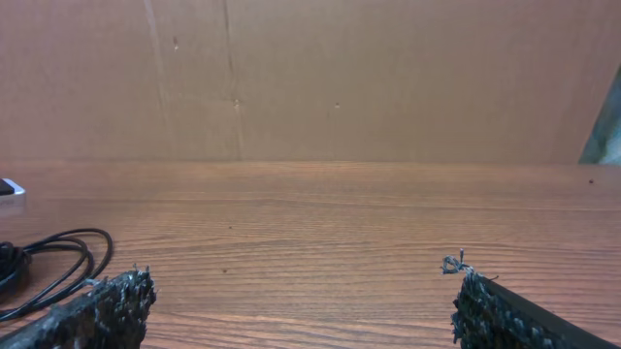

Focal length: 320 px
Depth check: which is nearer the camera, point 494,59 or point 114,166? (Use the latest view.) Point 494,59 is closer to the camera.
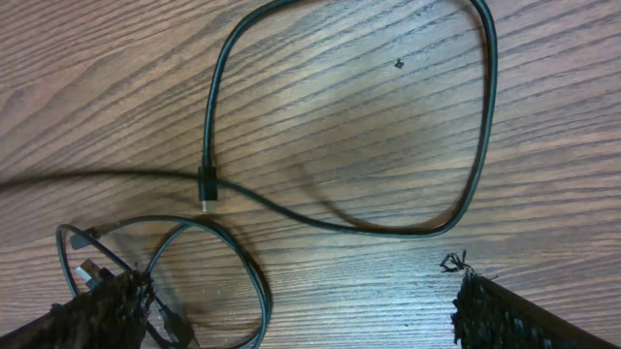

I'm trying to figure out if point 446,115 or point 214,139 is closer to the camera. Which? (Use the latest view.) Closer: point 446,115
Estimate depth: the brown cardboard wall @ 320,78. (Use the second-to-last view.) Depth: 571 millimetres.
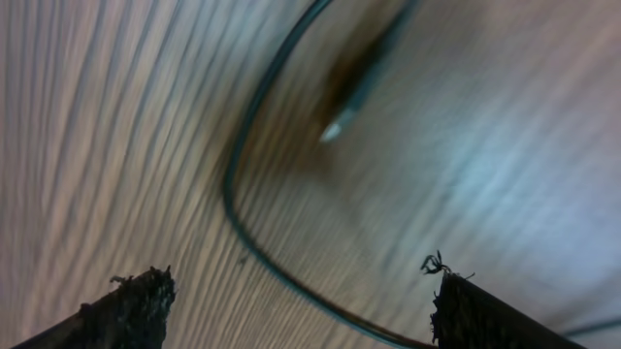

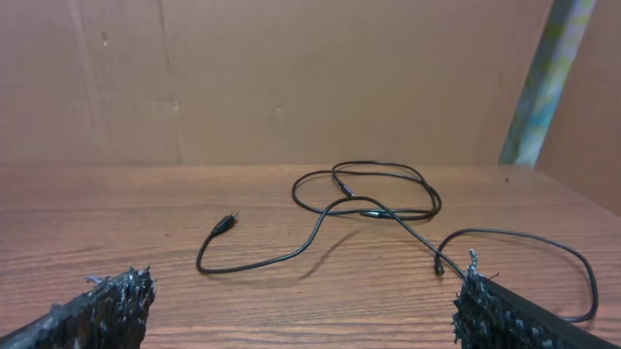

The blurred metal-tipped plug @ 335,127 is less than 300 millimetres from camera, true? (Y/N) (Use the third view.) Y
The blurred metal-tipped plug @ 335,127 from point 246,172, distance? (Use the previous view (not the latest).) I'd say 46 millimetres.
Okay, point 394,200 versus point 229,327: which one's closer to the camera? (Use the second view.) Point 394,200, by the look of it.
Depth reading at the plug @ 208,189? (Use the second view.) About 212 millimetres.
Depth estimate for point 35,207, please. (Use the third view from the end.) It's 261 millimetres away.
